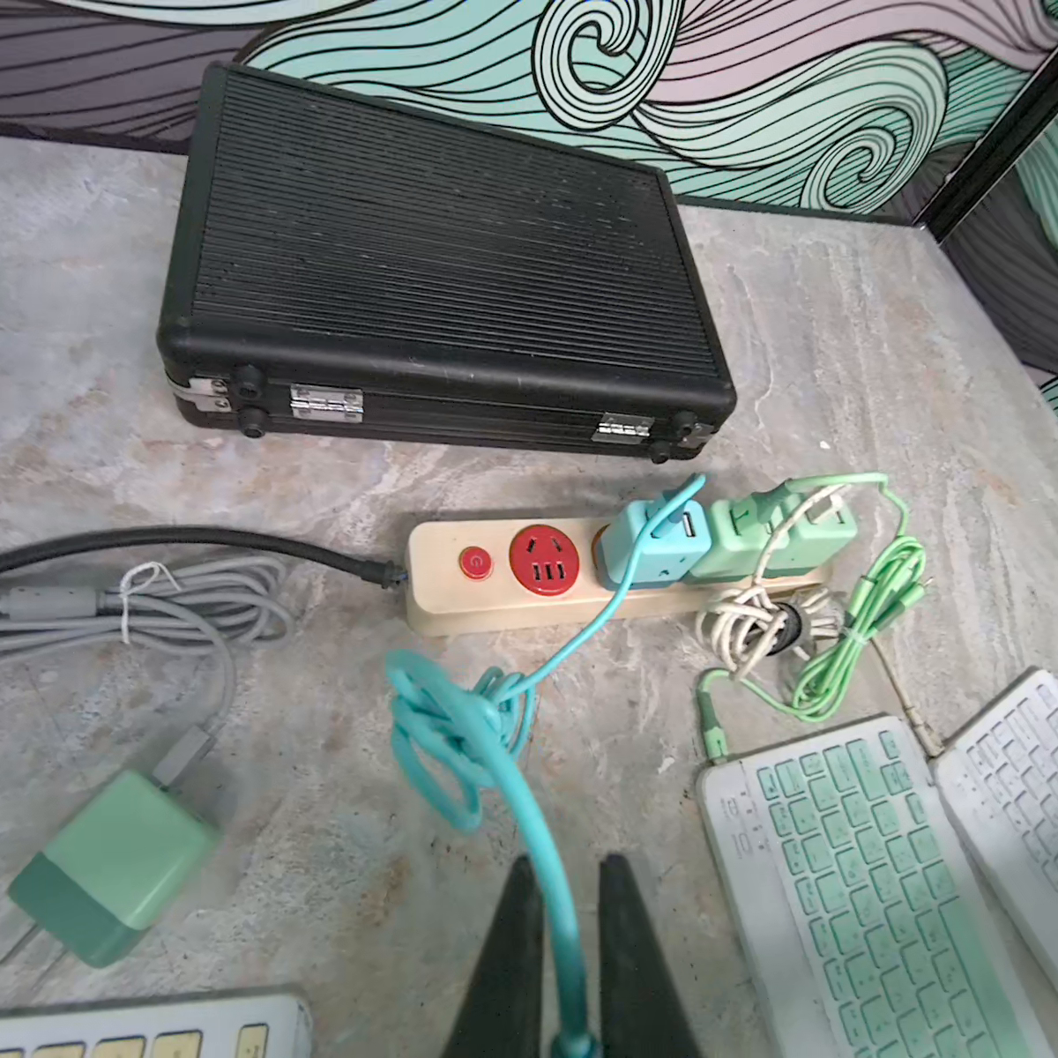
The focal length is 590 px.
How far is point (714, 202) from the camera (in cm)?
60.2
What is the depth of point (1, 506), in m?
0.261
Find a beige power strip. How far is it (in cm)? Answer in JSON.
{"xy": [467, 592], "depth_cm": 28.1}
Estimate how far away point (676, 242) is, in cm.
39.4
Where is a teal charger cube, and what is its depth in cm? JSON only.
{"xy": [679, 545], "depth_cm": 26.5}
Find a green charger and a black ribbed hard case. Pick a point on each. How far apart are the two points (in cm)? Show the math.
Green charger: at (97, 887), depth ~ 19.8 cm
Black ribbed hard case: at (432, 277), depth ~ 31.2 cm
Difference across the image ~ 25.3 cm
Depth difference = 31.2 - 19.8 = 11.4 cm
Straight-line distance = sqrt(difference across the image**2 + depth difference**2) = sqrt(25.3**2 + 11.4**2) = 27.7 cm
